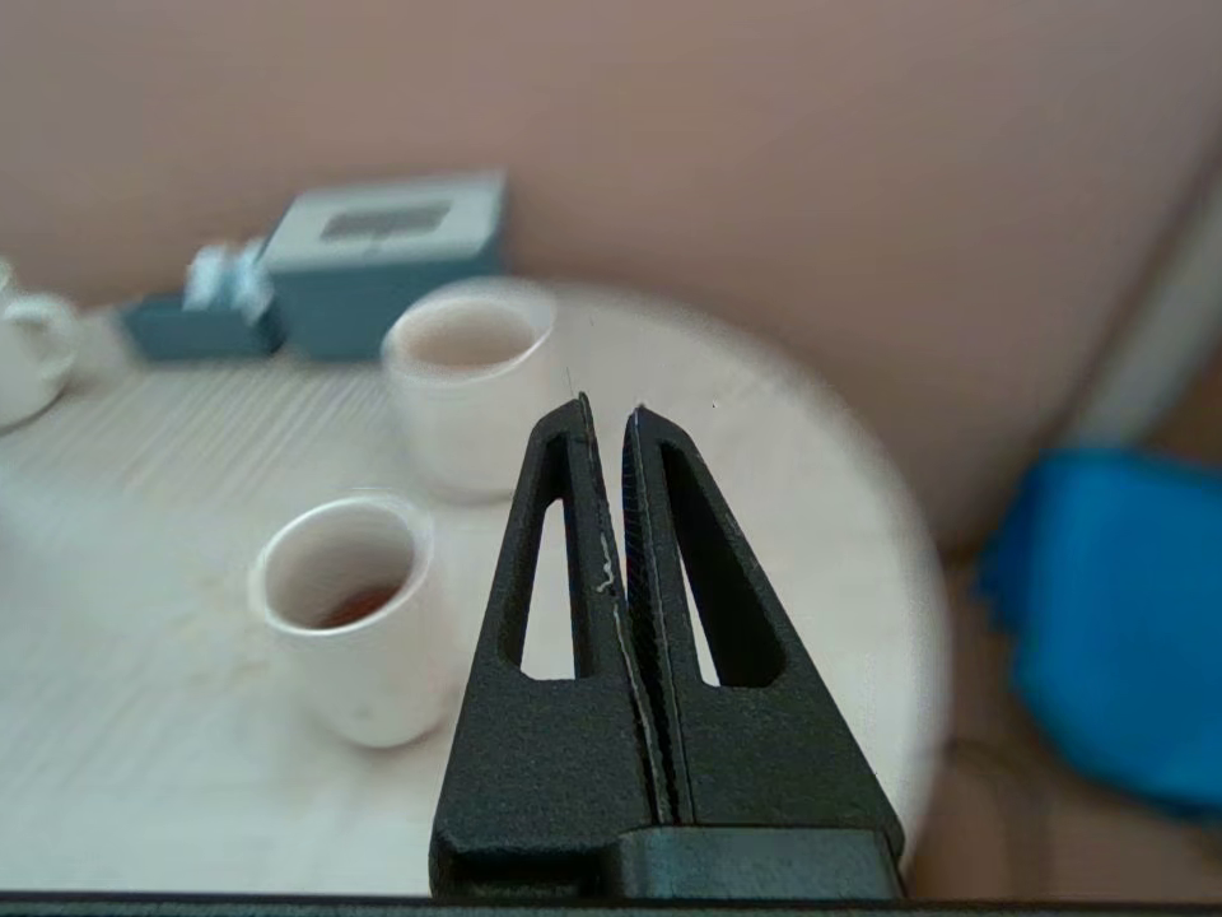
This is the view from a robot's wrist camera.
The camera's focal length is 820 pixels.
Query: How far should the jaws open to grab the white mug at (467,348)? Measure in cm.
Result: 10.1
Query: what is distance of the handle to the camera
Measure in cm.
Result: 59.3
